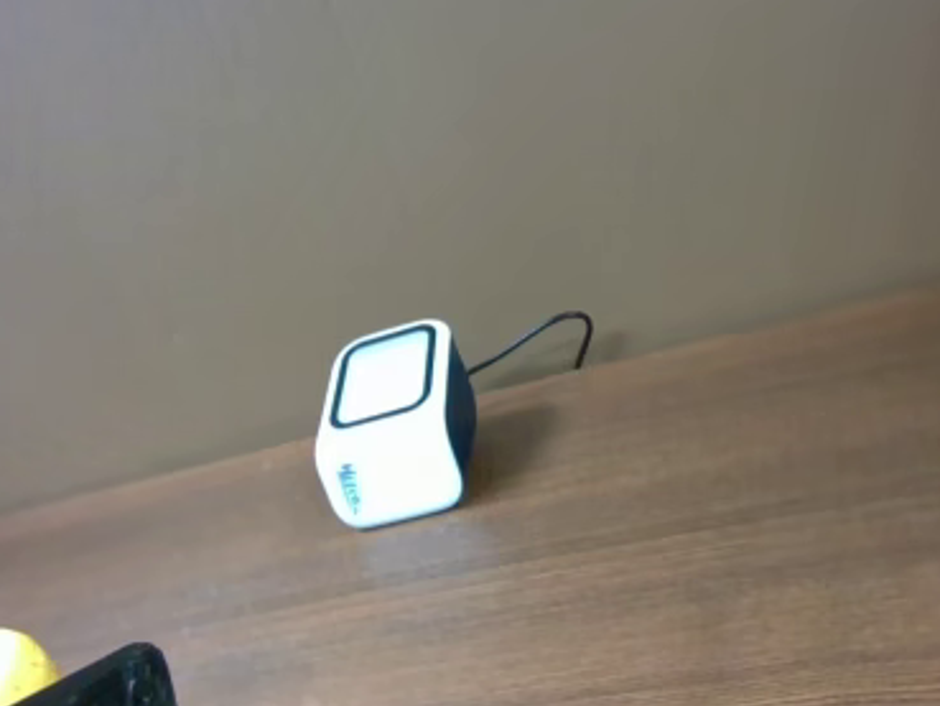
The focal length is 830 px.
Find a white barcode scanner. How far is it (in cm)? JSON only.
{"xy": [403, 414], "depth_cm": 51.0}
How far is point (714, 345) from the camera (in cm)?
61.1
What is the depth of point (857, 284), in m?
0.613
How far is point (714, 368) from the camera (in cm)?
57.7
